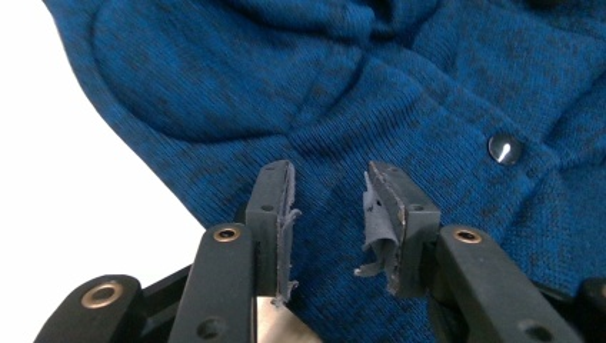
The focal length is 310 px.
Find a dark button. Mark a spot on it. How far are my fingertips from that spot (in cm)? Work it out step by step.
Where the fingertips would meet: at (329, 192), depth ~ 11.4 cm
Dark button: at (503, 145), depth ~ 10.1 cm
Forward = object depth - fingertip depth = 10.1 - 11.4 = -1.3 cm
Right of the fingertips ~ 5.6 cm
Down from the fingertips ~ -1.6 cm
Distance = sqrt(forward**2 + right**2 + down**2) = sqrt((-1.3)**2 + 5.6**2 + (-1.6)**2) = 6.0 cm
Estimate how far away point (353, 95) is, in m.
0.109
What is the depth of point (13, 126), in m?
0.125
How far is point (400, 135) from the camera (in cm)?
10.3
